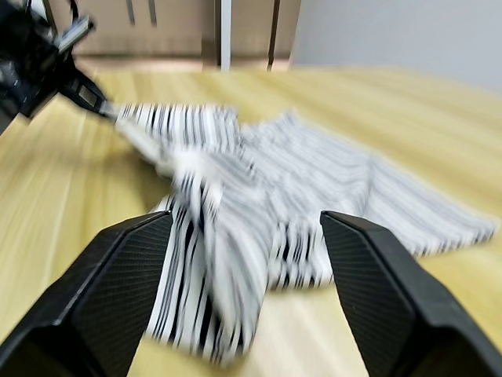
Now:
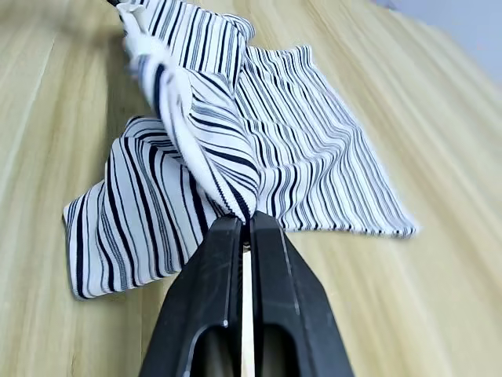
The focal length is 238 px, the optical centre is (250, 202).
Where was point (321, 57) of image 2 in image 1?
[305, 115]
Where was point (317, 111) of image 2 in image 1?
[324, 153]
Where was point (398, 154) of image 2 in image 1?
[424, 162]
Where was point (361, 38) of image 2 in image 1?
[330, 93]
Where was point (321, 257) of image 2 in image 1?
hidden
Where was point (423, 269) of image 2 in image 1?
out of view
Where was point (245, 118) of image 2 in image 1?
[263, 178]
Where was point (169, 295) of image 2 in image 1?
on the gripper
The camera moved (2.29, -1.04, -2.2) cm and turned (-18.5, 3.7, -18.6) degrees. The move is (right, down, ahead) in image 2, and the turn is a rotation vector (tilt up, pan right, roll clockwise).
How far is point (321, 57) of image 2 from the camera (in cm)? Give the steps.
Match in image 1: (305, 115)
Lens distortion: small
With the camera's turn undone = (305, 115) rotated by (18.5, -3.7, 18.6) degrees = (340, 42)
Parallax in x = 340 - 321 = 19 px
Pixels from centre = 340 - 250 = 90 px
Depth = (focal length × move right - pixels from centre × move ahead) / parallax = (238 × 2.29 - 90 × (-2.2)) / 19 = (545.02 - (-198)) / 19 = 743.02 / 19 = 39.1 cm
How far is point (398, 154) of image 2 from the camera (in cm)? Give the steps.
Match in image 1: (424, 162)
Lens distortion: small
With the camera's turn undone = (424, 162) rotated by (18.5, -3.7, 18.6) degrees = (429, 141)
Parallax in x = 429 - 398 = 31 px
Pixels from centre = 429 - 250 = 179 px
Depth = (focal length × move right - pixels from centre × move ahead) / parallax = (238 × 2.29 - 179 × (-2.2)) / 31 = (545.02 - (-393.8)) / 31 = 938.82 / 31 = 30.3 cm
